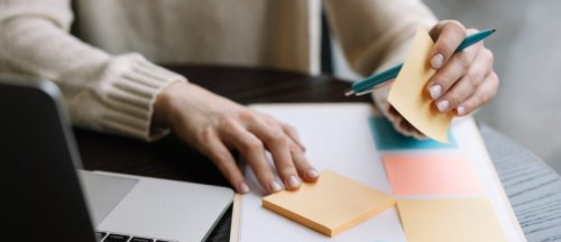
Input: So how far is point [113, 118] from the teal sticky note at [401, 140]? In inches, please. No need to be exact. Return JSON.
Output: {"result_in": 11}
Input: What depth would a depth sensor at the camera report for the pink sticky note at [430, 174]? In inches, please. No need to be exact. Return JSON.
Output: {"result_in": 33}
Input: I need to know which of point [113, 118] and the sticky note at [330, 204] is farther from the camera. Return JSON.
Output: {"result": "point [113, 118]"}
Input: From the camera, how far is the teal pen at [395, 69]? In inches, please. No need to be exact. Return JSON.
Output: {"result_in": 32}
